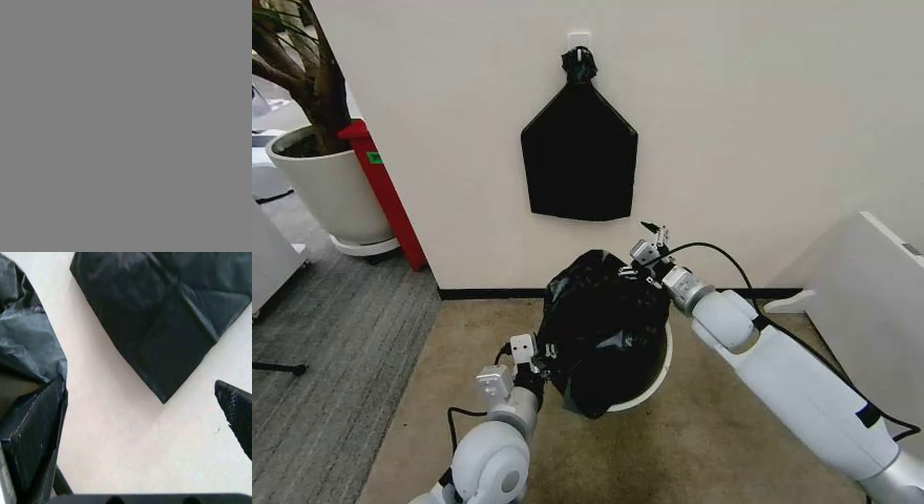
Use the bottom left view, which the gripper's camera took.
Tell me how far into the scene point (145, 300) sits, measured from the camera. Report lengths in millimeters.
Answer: It's roughly 280 mm from the lens.
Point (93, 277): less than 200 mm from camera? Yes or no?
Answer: No
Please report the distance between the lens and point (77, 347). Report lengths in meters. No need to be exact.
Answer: Roughly 0.41 m from the viewpoint.
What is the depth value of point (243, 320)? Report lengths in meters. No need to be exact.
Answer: Approximately 0.26 m.
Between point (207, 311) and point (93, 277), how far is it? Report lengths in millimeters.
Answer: Around 209 mm, point to point.
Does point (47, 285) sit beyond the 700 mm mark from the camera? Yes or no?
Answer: No
